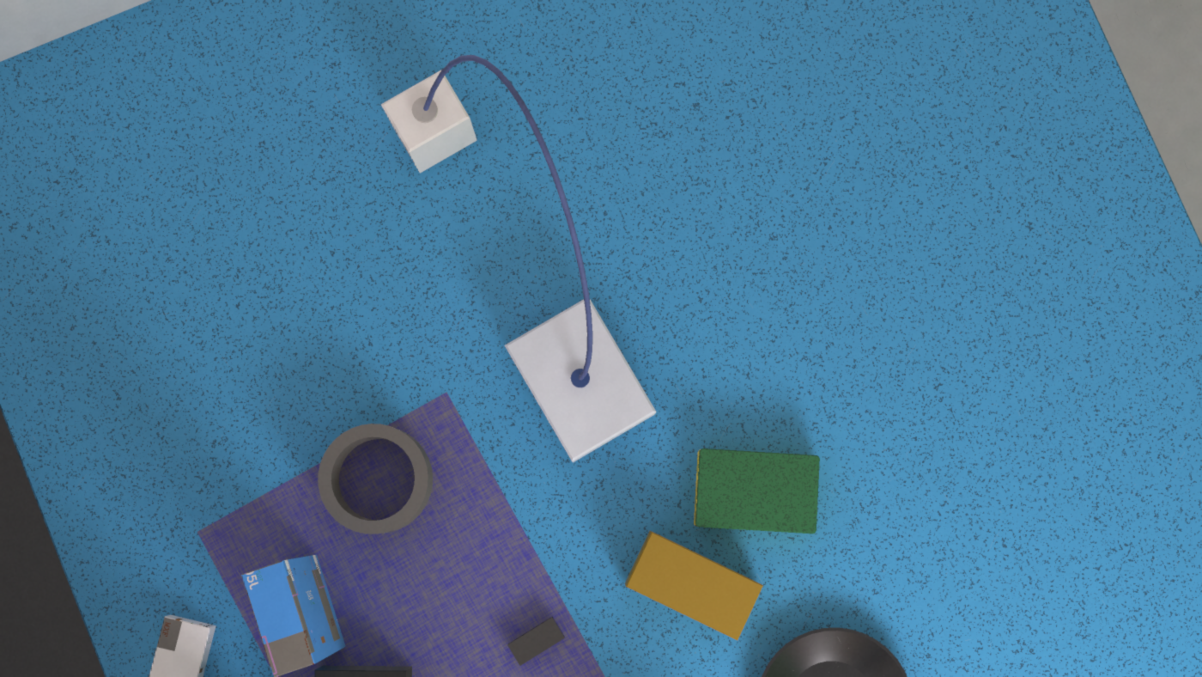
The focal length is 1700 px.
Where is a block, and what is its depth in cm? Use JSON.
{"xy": [536, 641], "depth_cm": 156.7}
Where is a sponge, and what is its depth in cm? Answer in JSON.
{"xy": [756, 490], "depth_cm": 156.7}
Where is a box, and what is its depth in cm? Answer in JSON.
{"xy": [294, 613], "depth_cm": 141.2}
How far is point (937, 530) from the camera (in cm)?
159.6
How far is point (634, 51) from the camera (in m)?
1.640
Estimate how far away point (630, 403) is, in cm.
155.5
